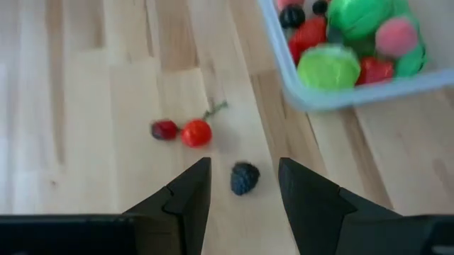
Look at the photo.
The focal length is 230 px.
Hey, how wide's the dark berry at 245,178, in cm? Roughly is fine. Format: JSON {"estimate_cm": 2}
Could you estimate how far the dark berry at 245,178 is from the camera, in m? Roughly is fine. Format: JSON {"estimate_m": 0.18}
